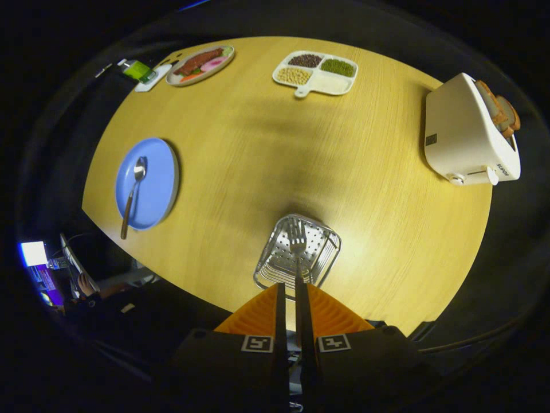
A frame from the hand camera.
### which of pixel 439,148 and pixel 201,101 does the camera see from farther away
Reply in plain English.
Out of pixel 439,148 and pixel 201,101, the one further from the camera is pixel 201,101.

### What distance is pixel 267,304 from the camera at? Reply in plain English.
From where the picture was taken, pixel 267,304 is about 10.4 cm away.

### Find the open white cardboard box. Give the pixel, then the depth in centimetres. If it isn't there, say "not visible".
not visible

